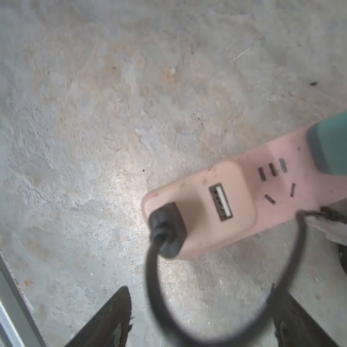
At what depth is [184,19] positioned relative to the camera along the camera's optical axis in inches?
5.54

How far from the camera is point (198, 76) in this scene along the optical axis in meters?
0.14

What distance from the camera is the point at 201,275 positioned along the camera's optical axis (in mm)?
141

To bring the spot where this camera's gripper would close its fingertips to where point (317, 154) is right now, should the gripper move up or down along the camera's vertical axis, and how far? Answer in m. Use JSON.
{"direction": "up", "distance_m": 0.065}

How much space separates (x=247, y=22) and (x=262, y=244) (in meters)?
0.14

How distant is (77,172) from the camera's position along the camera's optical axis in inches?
6.29

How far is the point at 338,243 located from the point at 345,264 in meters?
0.01

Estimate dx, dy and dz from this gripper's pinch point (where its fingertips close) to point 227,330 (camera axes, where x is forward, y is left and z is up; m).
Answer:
(0.047, -0.027, -0.056)

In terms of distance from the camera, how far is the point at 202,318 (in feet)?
0.47

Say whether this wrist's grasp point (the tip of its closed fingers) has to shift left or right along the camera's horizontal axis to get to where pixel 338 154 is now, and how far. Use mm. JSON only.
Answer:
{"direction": "right", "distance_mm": 59}

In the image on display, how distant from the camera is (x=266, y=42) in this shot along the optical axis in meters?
0.13

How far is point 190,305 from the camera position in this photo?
14.3cm

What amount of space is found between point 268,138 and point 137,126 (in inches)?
3.71

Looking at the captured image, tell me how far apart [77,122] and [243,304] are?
17.7 centimetres

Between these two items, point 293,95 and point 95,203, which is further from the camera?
point 95,203

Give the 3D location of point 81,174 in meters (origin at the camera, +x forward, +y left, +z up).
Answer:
(0.159, 0.068, -0.002)

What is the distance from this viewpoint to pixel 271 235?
0.428ft

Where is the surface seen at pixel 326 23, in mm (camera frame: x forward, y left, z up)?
(121, -102, 93)

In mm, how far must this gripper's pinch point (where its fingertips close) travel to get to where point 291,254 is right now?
80

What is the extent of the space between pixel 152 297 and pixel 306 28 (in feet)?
0.59

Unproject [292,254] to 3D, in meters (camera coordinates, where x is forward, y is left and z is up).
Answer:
(0.127, -0.086, -0.055)

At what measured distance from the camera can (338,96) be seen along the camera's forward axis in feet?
0.39

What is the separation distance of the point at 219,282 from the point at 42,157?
161mm

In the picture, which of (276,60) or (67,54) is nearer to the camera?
(276,60)

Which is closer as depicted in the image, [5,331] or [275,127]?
[275,127]
